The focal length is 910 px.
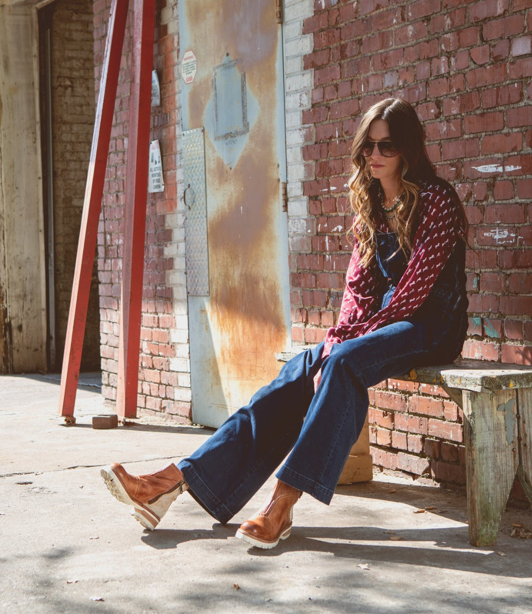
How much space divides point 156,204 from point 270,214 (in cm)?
129

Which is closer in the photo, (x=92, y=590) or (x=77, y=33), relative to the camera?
(x=92, y=590)

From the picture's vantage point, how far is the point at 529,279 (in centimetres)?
349

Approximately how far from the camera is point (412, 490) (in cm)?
395

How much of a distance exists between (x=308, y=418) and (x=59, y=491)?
1.47 metres

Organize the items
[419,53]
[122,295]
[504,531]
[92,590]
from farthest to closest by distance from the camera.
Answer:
1. [122,295]
2. [419,53]
3. [504,531]
4. [92,590]

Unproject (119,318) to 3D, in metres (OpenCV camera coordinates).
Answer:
(-0.96, 0.07, 5.98)

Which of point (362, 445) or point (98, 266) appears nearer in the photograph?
point (362, 445)

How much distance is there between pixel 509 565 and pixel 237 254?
2.72 m

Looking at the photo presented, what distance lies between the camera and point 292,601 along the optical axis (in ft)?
8.50

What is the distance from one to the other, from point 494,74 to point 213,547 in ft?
6.85

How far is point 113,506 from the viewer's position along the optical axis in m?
3.73

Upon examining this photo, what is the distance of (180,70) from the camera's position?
5.64 meters

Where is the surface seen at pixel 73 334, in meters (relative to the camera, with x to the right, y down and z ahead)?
(-1.25, 0.18, 5.93)

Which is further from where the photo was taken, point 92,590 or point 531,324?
point 531,324

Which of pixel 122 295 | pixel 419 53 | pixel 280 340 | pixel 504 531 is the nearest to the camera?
pixel 504 531

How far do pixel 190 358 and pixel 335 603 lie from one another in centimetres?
322

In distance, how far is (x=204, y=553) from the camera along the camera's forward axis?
306 cm

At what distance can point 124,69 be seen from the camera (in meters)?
6.20

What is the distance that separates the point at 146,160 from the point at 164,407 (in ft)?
5.25

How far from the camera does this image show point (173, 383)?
5.88 m

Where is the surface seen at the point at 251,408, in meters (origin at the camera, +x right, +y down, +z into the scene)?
(-0.05, 0.36, 3.29)

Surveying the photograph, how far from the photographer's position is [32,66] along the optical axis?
8078mm
